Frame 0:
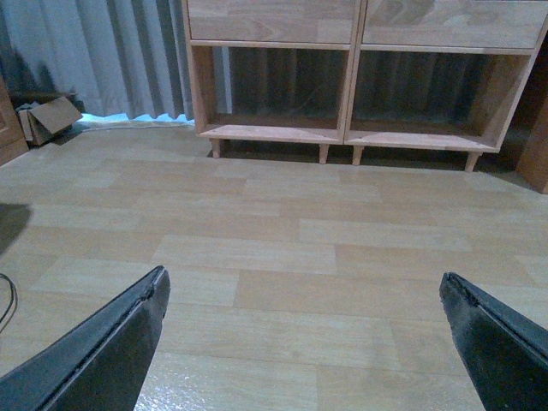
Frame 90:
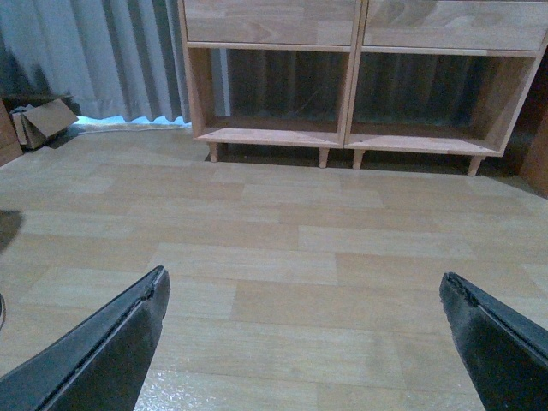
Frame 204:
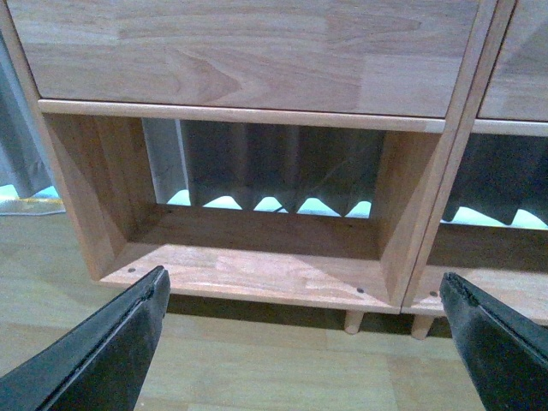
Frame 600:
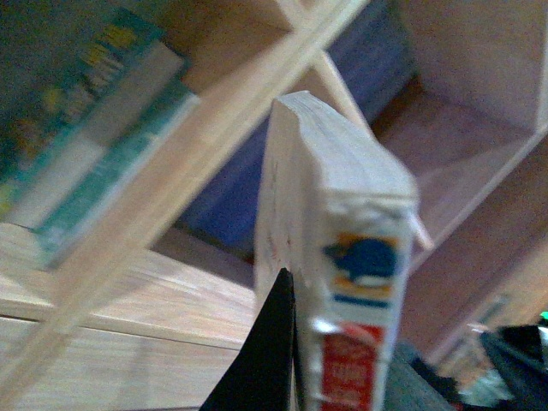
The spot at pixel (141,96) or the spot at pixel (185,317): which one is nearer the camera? the spot at pixel (141,96)
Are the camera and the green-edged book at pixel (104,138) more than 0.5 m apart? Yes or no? no
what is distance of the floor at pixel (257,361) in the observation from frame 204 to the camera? 0.658 m
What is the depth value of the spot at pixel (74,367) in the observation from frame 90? 0.063 m
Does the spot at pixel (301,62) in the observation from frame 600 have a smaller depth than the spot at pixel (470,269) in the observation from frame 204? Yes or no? yes
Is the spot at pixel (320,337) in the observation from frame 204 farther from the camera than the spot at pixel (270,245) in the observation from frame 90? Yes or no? no
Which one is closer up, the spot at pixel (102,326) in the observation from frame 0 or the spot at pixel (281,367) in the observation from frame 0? the spot at pixel (102,326) in the observation from frame 0
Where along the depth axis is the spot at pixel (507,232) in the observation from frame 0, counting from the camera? 1.018 m
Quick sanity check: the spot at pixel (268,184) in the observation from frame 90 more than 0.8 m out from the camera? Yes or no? yes
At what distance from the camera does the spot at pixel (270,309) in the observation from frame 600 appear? 0.080 m
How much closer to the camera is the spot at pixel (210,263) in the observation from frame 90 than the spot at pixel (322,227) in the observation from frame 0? 0.146 m
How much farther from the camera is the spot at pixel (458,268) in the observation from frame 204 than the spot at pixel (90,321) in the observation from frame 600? 0.342 m
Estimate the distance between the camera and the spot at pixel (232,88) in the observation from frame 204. 0.419 m
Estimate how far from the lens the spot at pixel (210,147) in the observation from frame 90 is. 1.446 m
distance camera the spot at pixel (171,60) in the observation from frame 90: 1.663 m
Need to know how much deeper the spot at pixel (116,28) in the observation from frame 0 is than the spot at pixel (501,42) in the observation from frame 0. 0.453 m
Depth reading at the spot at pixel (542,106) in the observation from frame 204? 0.393 m
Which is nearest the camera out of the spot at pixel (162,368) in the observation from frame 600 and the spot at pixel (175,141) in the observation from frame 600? the spot at pixel (175,141) in the observation from frame 600
